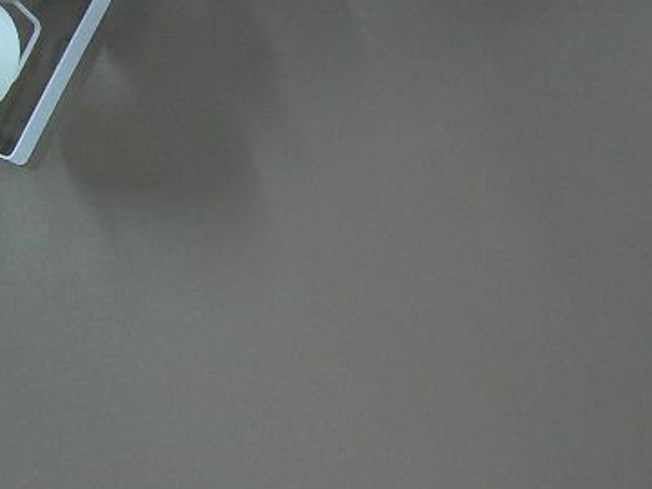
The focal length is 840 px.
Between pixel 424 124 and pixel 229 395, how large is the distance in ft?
0.64

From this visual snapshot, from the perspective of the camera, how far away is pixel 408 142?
0.49 meters

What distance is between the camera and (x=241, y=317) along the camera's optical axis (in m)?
0.50

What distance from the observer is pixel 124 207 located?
1.749ft

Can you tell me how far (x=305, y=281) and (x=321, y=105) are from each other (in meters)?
0.11

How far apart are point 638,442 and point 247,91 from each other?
30.7cm

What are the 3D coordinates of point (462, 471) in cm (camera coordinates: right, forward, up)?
(7.4, 45.1, -12.5)

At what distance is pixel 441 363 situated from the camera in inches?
18.33

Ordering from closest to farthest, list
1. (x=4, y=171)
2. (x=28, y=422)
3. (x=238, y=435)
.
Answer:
(x=238, y=435)
(x=28, y=422)
(x=4, y=171)

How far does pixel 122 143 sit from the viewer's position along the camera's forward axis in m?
0.54

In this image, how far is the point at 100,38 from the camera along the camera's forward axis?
0.56 m

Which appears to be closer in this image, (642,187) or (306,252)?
(642,187)

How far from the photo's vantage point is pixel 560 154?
47.1 centimetres

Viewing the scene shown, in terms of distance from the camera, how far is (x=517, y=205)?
472 millimetres

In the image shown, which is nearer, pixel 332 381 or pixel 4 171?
pixel 332 381

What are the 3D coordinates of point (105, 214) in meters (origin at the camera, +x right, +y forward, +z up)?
(-0.133, 0.535, 0.018)

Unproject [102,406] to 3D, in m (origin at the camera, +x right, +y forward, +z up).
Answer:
(-0.131, 0.512, -0.096)

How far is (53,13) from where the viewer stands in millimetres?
563

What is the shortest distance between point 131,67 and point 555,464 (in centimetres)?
35.2

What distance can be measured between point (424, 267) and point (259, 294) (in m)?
0.10

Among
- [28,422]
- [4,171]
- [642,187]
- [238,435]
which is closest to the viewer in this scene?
[642,187]

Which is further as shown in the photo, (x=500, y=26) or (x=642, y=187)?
(x=500, y=26)

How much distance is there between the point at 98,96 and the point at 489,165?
24.9 centimetres
